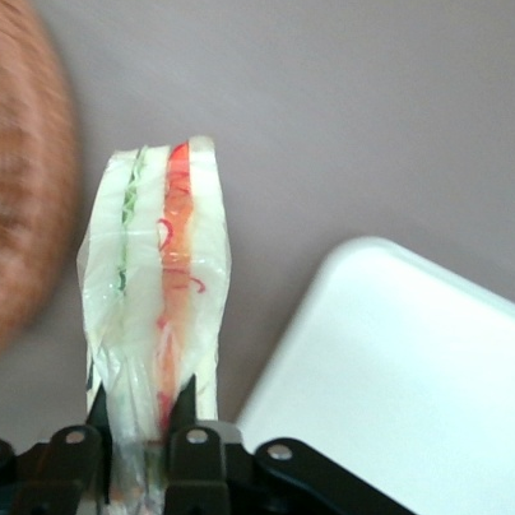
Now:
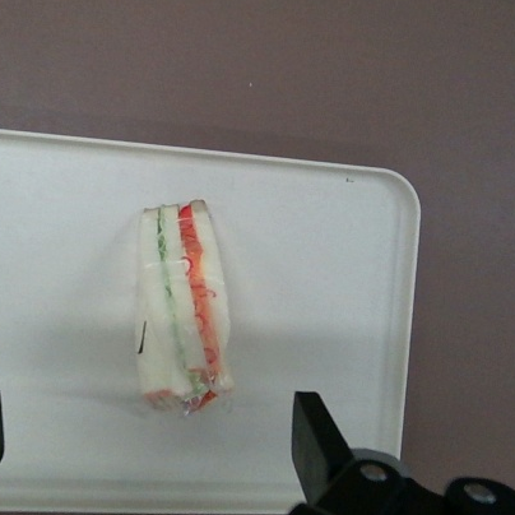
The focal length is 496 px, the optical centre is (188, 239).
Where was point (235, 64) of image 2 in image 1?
out of view
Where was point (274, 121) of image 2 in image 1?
out of view
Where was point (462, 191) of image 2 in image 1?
out of view
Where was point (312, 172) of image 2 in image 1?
out of view
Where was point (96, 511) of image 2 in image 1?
out of view
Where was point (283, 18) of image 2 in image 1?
out of view
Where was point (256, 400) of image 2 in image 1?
out of view
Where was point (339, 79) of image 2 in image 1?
out of view
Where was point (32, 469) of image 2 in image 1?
out of view
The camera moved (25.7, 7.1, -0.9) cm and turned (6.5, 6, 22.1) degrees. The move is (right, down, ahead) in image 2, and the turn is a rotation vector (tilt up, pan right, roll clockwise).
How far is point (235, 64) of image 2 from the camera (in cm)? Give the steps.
Match in image 1: out of view, so can't triangulate
Depth ~ 36.8 cm
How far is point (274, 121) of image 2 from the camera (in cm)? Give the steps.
Match in image 1: out of view, so can't triangulate
Depth ~ 37.2 cm
